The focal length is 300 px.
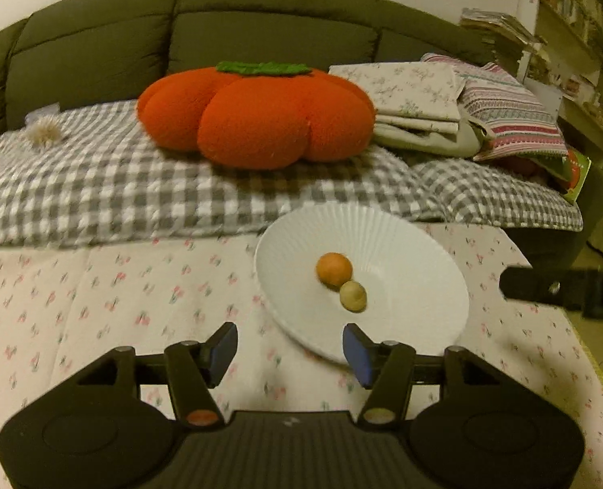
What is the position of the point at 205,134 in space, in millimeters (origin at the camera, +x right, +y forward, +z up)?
(-103, 302, 121)

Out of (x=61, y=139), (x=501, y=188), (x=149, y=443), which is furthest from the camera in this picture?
(x=501, y=188)

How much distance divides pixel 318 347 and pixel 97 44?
918 mm

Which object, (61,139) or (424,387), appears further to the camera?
(61,139)

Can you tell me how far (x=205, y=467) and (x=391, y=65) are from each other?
2.504ft

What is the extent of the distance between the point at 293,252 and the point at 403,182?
235 millimetres

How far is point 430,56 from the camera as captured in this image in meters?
0.653

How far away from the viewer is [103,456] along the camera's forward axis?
38mm

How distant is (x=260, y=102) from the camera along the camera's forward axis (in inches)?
12.26

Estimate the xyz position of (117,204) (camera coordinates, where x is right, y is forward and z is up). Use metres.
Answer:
(-0.214, 0.302, 0.049)

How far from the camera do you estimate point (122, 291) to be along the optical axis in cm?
26.0

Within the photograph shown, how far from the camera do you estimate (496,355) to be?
25.2 centimetres

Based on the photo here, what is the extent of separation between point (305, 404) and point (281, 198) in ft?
0.775

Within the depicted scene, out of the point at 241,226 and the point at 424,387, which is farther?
the point at 241,226

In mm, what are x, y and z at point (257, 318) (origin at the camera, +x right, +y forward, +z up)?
(-39, 261, -66)

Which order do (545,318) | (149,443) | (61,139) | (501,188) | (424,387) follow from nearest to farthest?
(149,443) < (424,387) < (545,318) < (61,139) < (501,188)

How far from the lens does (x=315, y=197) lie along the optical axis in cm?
37.1

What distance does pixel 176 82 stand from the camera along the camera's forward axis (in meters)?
0.329

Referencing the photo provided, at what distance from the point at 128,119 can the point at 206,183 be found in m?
0.348

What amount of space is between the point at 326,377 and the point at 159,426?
0.193m

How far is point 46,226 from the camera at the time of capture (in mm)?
271

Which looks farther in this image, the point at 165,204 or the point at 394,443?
the point at 165,204

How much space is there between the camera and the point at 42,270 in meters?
0.256
